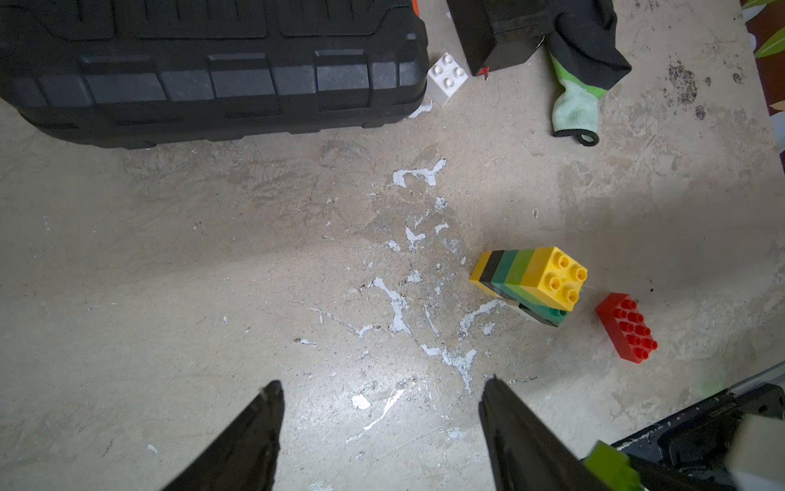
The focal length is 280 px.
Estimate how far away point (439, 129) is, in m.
0.288
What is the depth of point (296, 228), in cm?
25.0
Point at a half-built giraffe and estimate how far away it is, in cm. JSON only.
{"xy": [531, 280], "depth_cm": 19.7}
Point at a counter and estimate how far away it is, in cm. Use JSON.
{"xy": [255, 276], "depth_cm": 24.0}
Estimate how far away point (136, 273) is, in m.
0.221
